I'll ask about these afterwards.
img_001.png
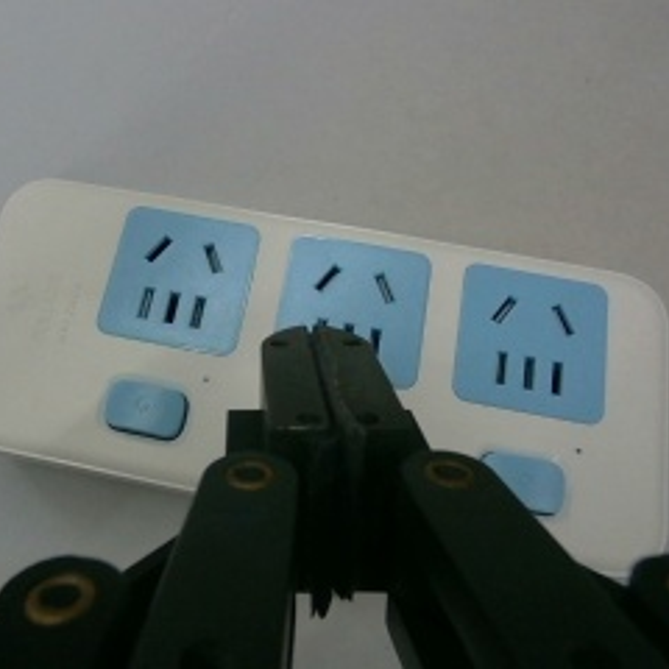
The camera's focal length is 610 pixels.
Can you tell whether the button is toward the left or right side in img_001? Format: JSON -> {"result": "left"}
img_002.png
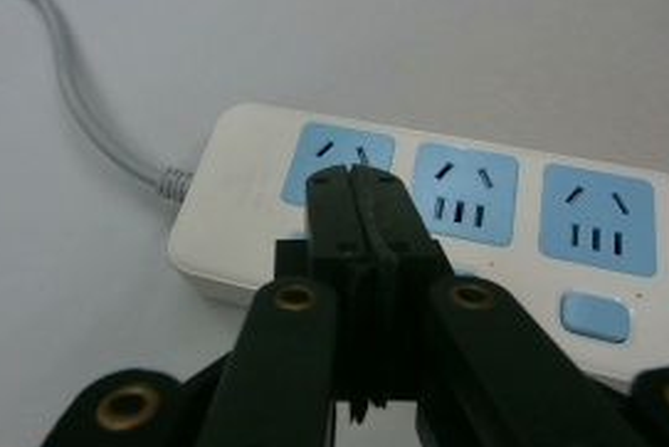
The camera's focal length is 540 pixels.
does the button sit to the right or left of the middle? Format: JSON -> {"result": "right"}
